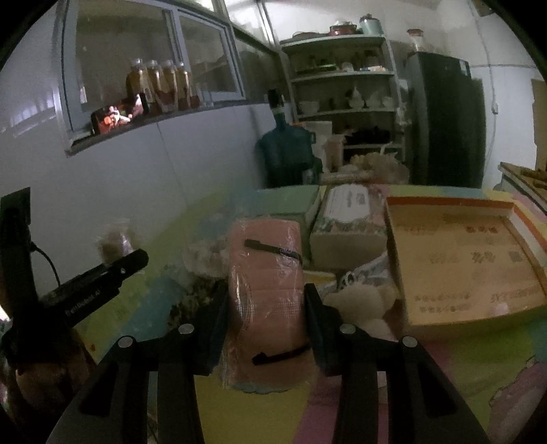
**Question:** Is the camera more than 200mm away from the surface at (226, 335)? (yes/no)
**Answer:** no

**Question:** Give the depth of the surface at (441, 254) relative to the camera. Report lengths in mm. Roughly is fine.
**Answer:** 201mm

**Question:** How far is the surface at (354, 169) from the surface at (272, 397)? Report lengths in mm. Roughly is fine.
**Answer:** 1276mm

**Question:** How far is it from the surface at (102, 246) over to the surface at (211, 142)? Report lengths in mm. Roughly is fine.
**Answer:** 586mm

**Question:** depth of the surface at (102, 246)
Report lengths in mm. Roughly is fine.
**Answer:** 166mm

**Question:** How far would I have to move to get from the surface at (441, 254) to the surface at (196, 171) in a straight line? Report lengths in mm. Roughly is fine.
**Answer:** 624mm

**Question:** I wonder if the surface at (272, 397) is further away from the camera than the surface at (196, 171). (yes/no)
**Answer:** no

**Question:** Work out how far the surface at (211, 142) is from the camera's viewpoint. Report lengths in mm. Roughly is fine.
**Answer:** 654mm

